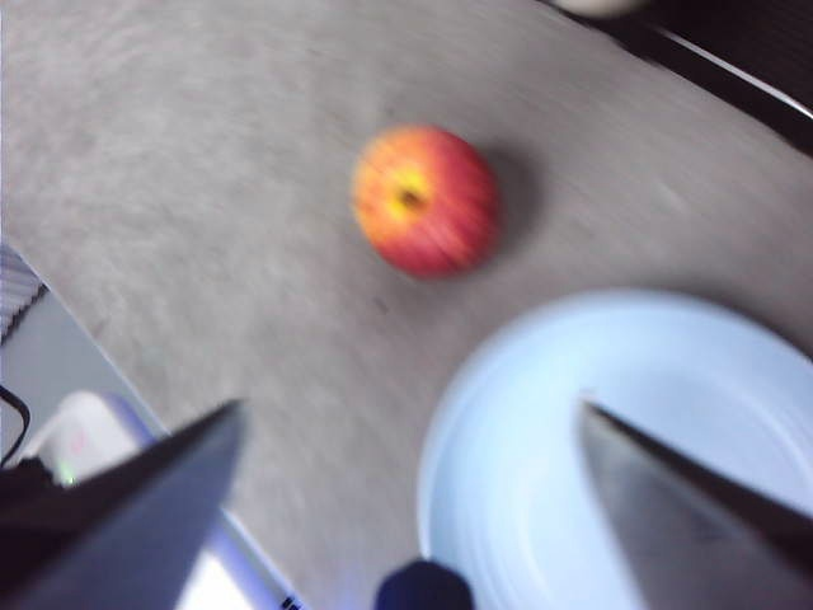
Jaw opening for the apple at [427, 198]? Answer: 77 mm
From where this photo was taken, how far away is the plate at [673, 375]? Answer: 271 mm
